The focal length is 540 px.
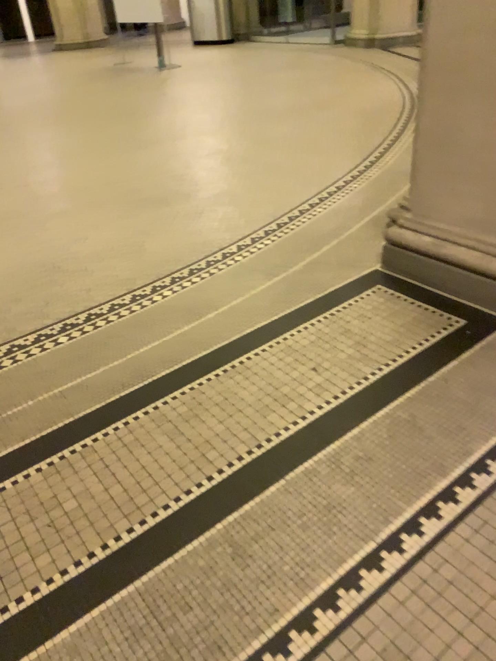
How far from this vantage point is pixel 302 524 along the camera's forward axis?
1.52 meters

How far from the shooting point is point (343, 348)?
2221 millimetres

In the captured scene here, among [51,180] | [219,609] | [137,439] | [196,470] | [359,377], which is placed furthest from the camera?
[51,180]

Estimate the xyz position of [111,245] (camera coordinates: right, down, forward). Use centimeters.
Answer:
(-83, -48, 334)

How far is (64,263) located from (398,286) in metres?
1.88

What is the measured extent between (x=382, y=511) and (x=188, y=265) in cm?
182

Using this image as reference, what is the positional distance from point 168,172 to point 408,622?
3.90 metres

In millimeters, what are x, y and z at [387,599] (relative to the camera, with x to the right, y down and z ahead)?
(343, 672, 1324)

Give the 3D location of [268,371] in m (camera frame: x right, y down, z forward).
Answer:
(0.09, 0.19, 2.13)

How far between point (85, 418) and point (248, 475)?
2.19 ft

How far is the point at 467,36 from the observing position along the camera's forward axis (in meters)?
2.07

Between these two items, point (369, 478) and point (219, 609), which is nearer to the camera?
point (219, 609)

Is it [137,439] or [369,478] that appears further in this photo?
[137,439]

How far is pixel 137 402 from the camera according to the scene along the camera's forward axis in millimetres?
2031

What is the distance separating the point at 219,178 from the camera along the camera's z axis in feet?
14.0

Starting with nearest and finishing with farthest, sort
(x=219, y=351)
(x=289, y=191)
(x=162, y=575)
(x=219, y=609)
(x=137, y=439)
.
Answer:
(x=219, y=609) → (x=162, y=575) → (x=137, y=439) → (x=219, y=351) → (x=289, y=191)

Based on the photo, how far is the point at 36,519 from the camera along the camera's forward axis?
1.62 meters

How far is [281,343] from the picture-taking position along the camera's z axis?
2.29m

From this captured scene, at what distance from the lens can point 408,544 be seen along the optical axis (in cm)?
144

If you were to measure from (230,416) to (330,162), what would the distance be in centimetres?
302

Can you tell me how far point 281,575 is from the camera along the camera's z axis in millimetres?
1396

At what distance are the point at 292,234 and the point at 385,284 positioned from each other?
2.54ft

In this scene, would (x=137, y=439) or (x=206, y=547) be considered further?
(x=137, y=439)
